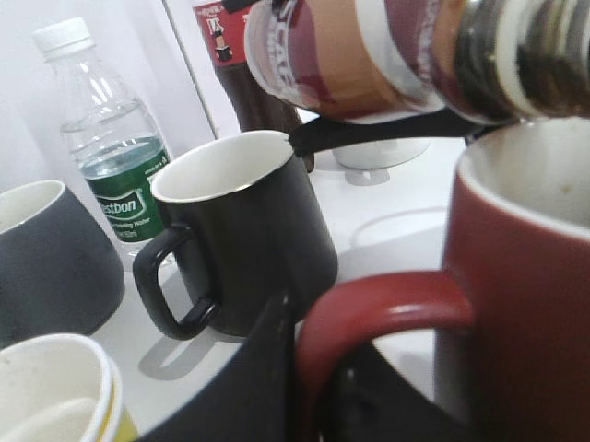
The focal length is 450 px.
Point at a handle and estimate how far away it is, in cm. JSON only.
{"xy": [361, 310], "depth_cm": 7.8}
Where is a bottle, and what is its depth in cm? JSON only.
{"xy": [109, 131], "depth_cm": 28.2}
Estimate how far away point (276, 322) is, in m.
0.098
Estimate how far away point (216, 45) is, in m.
0.313
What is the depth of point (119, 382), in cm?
12.8
